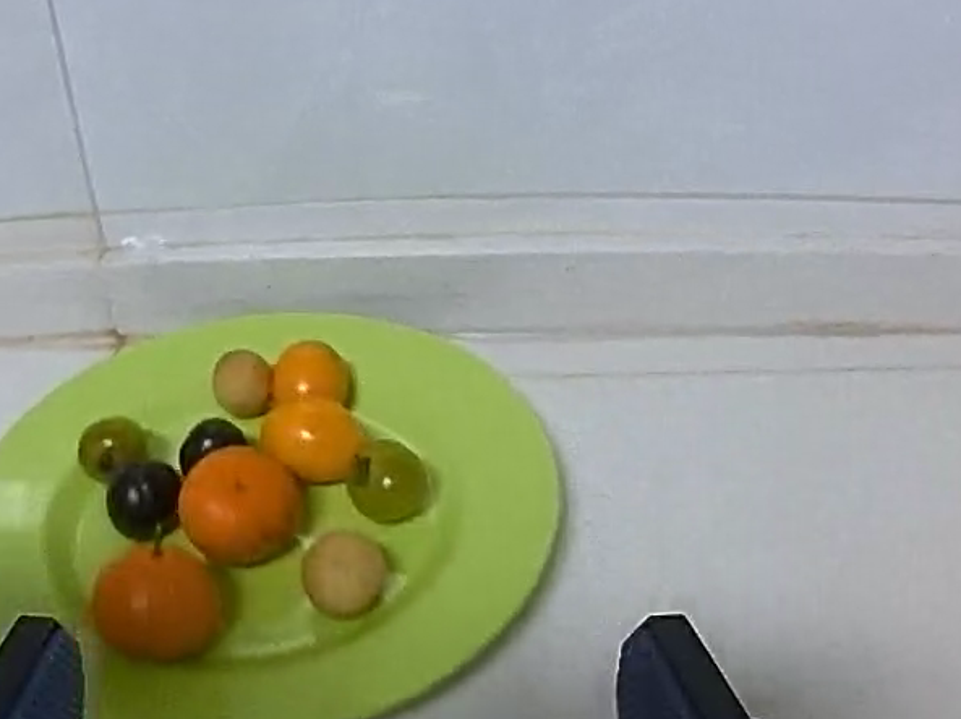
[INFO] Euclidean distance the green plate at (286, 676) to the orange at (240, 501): 6.3 centimeters
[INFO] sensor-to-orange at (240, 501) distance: 33.2 centimeters
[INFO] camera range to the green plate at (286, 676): 29.7 centimeters
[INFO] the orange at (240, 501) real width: 4.3 centimeters
